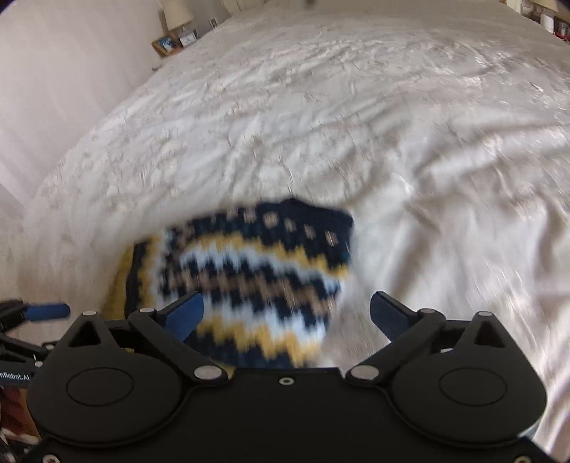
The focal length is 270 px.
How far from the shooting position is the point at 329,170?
0.285 meters

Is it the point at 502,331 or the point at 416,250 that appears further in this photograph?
the point at 416,250

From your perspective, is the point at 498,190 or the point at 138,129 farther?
the point at 138,129

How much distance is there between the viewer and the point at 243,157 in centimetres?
34.0

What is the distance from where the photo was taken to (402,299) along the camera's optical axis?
18.3 centimetres

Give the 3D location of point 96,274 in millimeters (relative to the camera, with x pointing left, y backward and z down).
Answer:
(273, -298, 57)

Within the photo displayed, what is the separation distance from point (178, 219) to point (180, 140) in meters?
0.192

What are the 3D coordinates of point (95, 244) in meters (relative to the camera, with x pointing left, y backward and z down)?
(0.305, -0.336, 0.016)

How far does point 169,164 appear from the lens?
38.4 centimetres

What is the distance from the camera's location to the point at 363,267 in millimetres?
209

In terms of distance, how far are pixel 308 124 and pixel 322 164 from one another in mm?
89

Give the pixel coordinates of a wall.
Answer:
(53, 89)

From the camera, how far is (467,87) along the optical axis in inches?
12.01

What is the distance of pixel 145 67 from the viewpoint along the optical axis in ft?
4.395

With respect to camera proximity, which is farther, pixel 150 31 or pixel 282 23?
pixel 150 31

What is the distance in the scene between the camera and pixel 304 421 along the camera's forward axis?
4.3cm

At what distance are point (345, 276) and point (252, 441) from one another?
0.178 m
